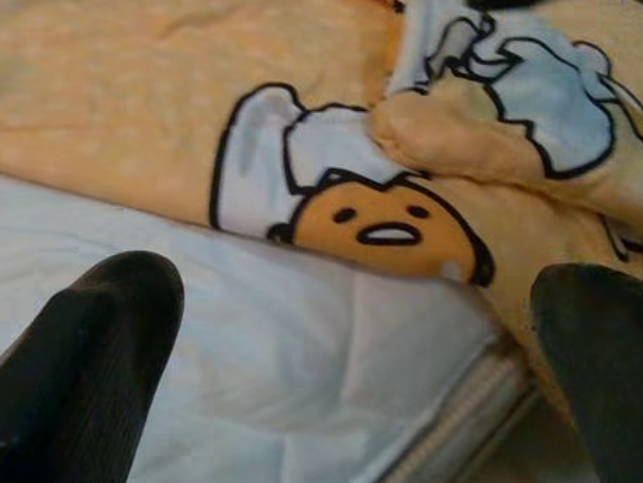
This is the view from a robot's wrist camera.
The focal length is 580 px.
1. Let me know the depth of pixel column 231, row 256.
around 297 mm
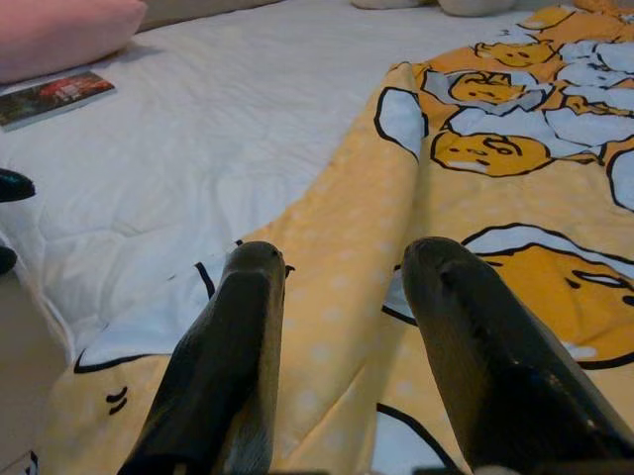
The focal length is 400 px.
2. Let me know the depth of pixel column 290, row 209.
around 405 mm
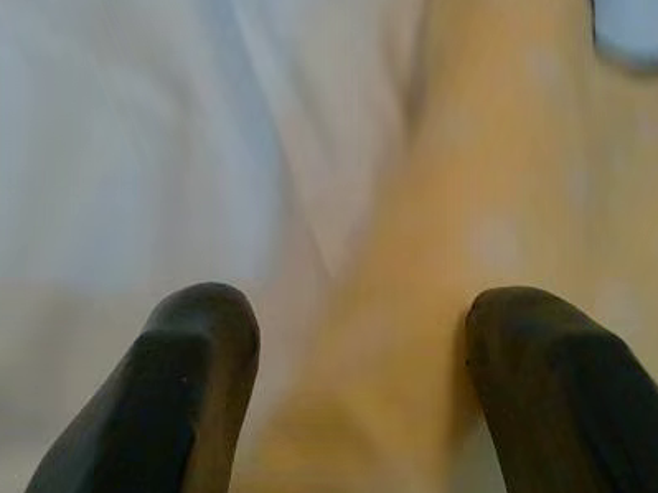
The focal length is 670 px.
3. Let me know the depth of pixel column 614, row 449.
around 63 mm
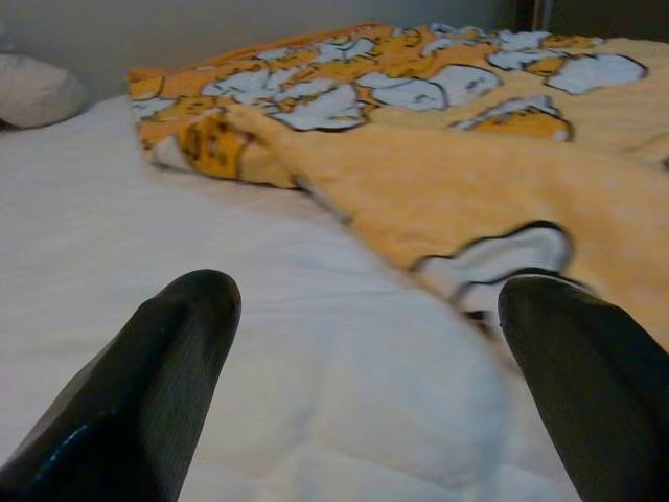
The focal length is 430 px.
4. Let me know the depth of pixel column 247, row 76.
around 923 mm
